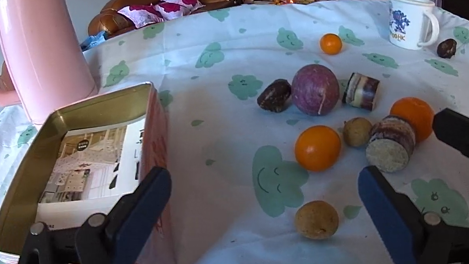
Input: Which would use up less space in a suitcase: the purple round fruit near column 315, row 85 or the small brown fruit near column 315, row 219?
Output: the small brown fruit
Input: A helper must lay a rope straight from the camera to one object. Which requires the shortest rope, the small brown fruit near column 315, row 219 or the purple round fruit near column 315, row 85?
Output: the small brown fruit
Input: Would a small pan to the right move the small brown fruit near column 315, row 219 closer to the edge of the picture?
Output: no
